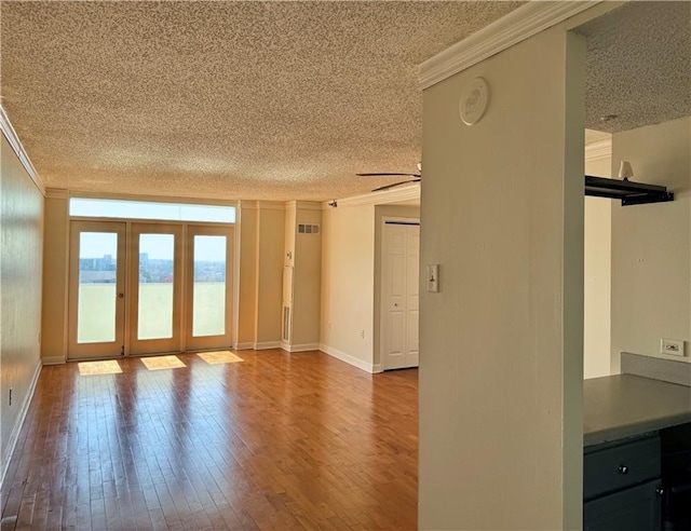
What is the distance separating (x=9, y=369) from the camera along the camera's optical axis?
3.68 meters

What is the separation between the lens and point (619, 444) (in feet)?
5.90

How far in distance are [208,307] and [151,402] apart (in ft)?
9.75

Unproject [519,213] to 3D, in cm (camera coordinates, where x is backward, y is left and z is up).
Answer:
(-170, -62, 19)

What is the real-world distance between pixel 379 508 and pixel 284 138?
2649 mm

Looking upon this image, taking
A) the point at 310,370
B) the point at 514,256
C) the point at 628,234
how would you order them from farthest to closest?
the point at 310,370
the point at 628,234
the point at 514,256

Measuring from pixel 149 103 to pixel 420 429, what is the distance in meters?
2.35

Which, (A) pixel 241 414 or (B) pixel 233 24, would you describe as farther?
(A) pixel 241 414

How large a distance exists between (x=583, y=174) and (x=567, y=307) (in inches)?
17.4

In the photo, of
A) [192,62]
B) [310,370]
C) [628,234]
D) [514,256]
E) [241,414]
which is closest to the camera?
[514,256]

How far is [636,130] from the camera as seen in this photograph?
2639mm

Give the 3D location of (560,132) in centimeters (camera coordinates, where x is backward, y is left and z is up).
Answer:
(-154, -70, 43)

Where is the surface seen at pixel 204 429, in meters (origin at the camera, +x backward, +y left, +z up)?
(-4.29, 1.27, -1.47)

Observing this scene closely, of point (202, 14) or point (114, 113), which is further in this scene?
point (114, 113)

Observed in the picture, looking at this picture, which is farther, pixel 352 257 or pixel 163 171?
pixel 352 257

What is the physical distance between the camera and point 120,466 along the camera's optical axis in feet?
11.4

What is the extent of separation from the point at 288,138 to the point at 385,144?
758 mm

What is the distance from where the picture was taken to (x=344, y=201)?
7.34 meters

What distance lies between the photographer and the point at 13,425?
3.87 m

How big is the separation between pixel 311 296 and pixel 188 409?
349cm

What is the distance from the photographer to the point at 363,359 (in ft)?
22.5

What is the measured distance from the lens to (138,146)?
155 inches

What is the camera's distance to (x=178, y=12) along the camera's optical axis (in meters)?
1.76
